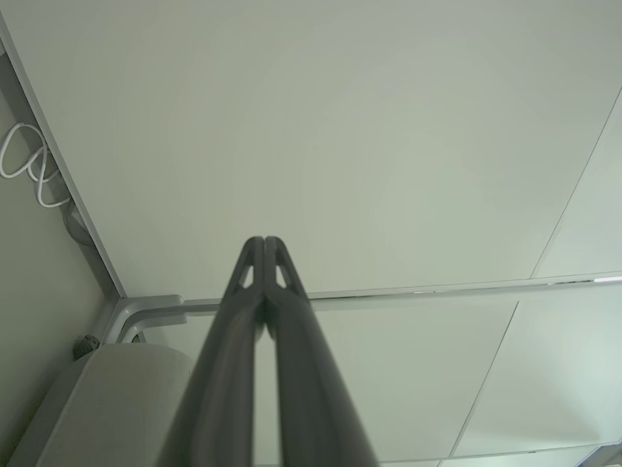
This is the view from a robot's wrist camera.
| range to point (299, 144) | 66.6 cm |
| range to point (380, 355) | 109.2 cm |
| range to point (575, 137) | 72.3 cm |
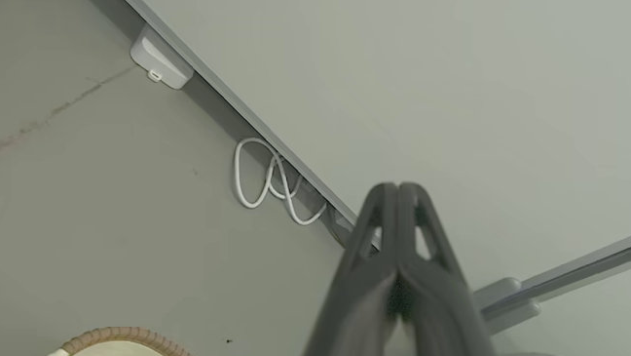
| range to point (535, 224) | 79.1 cm |
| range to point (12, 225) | 55.4 cm |
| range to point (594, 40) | 59.2 cm |
